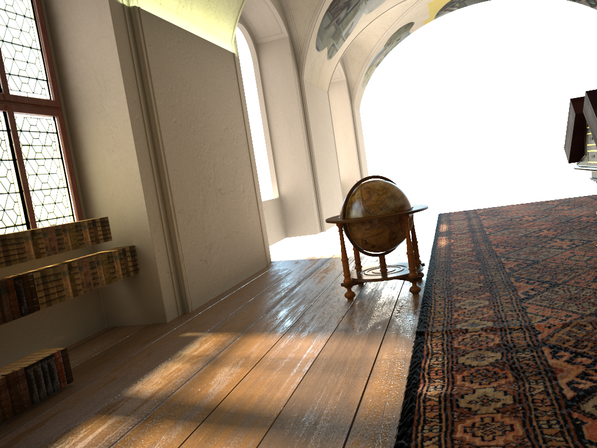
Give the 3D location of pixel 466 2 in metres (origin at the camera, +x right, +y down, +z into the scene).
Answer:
(6.68, -9.22, 20.52)

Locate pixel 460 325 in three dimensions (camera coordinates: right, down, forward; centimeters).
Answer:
(145, 82, 464)

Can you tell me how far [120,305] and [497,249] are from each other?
5529 millimetres

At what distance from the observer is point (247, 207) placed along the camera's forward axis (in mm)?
9248

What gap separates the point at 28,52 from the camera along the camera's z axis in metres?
6.02

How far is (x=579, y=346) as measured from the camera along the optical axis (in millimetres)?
3755

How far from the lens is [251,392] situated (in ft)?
12.9

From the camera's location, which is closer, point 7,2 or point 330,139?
point 7,2

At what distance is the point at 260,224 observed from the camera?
32.0 feet

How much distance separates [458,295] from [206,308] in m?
3.32

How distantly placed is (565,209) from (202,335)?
9.02 m

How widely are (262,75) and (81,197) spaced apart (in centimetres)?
832

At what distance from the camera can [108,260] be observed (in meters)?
5.99

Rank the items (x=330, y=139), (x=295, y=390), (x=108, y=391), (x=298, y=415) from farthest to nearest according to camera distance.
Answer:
(x=330, y=139), (x=108, y=391), (x=295, y=390), (x=298, y=415)

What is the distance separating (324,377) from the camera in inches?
157

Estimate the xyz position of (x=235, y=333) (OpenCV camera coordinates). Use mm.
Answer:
(-680, 1070, 5556)

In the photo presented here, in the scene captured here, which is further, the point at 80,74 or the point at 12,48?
the point at 80,74

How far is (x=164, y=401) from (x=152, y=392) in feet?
0.89

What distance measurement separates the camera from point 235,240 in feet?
28.1

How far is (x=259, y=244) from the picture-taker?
378 inches

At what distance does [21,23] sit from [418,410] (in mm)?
5972

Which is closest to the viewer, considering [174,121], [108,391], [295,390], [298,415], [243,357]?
[298,415]

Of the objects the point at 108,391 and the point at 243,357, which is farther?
the point at 243,357
